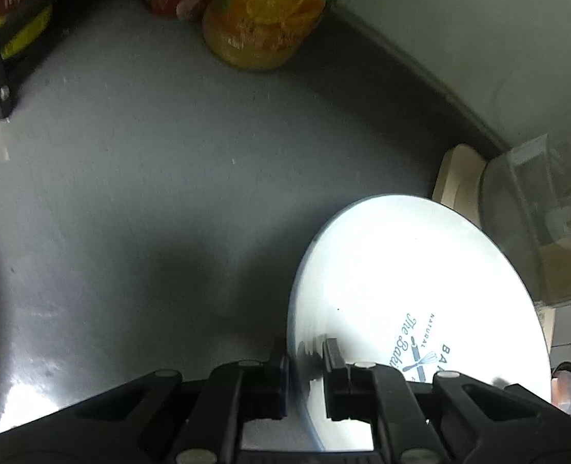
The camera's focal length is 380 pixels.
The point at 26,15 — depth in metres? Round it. 0.15 meters
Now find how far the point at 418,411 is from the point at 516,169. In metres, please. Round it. 0.25 meters
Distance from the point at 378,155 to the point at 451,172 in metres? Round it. 0.07 meters
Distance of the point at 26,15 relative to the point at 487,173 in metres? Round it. 0.34 meters
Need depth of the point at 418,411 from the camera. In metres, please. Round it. 0.07 meters
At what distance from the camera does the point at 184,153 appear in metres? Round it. 0.24 meters
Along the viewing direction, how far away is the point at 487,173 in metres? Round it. 0.28 meters
